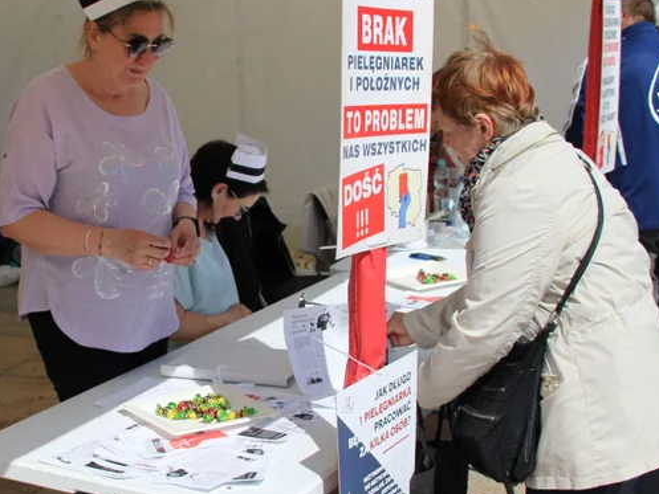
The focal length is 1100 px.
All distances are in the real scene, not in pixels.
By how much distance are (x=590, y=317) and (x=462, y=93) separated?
57 centimetres

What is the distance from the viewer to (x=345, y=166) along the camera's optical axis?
7.22ft

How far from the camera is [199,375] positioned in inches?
117

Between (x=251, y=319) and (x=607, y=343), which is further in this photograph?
(x=251, y=319)

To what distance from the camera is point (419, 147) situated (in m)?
2.49

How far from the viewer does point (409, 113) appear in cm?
244

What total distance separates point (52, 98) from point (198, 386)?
0.83 metres

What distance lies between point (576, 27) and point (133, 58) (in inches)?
205

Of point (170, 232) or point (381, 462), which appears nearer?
point (381, 462)

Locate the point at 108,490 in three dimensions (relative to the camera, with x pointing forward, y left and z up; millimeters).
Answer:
(2235, 459, -507)

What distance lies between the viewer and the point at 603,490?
2533 millimetres

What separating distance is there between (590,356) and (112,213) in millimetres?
1226

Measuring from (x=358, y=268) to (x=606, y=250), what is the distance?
54cm

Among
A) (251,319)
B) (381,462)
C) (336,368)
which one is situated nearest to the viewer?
(381,462)

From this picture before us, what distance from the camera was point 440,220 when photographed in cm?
528

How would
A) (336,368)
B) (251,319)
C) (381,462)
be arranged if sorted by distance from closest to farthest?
(381,462), (336,368), (251,319)

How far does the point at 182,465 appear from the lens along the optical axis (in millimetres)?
2351

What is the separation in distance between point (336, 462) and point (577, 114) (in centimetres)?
333

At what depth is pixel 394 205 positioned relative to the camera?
2.42 meters

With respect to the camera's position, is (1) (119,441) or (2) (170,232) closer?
(1) (119,441)

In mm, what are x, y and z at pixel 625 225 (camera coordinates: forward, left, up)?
(2535, -649, 44)

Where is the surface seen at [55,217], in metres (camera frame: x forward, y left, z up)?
(2.67, 0.68, 0.07)

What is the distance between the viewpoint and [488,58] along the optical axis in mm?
2555
